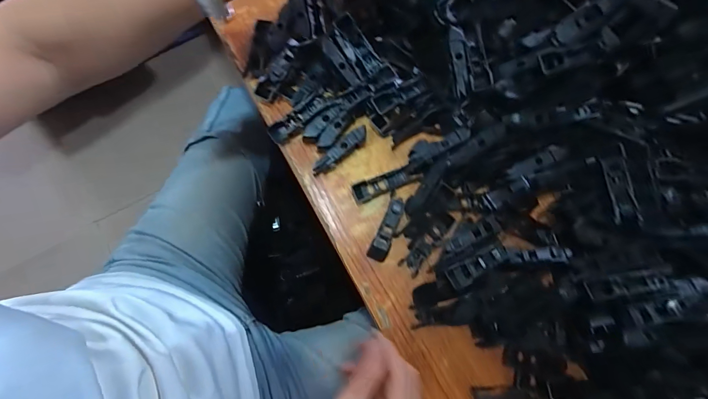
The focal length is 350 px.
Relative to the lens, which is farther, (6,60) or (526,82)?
(526,82)

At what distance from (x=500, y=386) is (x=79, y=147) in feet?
3.608

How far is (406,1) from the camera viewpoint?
34.0cm

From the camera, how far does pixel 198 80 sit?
38.13 inches

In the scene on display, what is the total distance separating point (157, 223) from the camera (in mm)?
440

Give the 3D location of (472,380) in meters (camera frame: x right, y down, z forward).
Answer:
(0.107, 0.163, 0.315)

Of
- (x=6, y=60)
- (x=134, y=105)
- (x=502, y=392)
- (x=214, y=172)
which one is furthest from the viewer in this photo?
(x=134, y=105)

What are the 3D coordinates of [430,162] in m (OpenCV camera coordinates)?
(0.071, -0.034, 0.325)

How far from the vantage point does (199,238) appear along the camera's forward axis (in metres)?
0.447

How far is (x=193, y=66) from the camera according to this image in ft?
3.231

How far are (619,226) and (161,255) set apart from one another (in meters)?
0.483

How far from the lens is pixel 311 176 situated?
348mm

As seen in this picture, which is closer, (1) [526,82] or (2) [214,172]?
(1) [526,82]

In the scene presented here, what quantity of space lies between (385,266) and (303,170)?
0.123 m

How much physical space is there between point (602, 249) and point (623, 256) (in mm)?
17

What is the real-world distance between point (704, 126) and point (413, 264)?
0.959 feet

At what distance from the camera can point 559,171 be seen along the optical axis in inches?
12.46

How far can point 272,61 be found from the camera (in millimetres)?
352

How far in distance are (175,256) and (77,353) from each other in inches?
7.98

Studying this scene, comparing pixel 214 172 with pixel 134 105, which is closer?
pixel 214 172

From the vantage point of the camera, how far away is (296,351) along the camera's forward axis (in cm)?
43.8

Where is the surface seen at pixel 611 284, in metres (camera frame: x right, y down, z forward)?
(0.213, 0.070, 0.290)

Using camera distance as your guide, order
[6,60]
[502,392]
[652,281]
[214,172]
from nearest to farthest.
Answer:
[6,60]
[652,281]
[502,392]
[214,172]
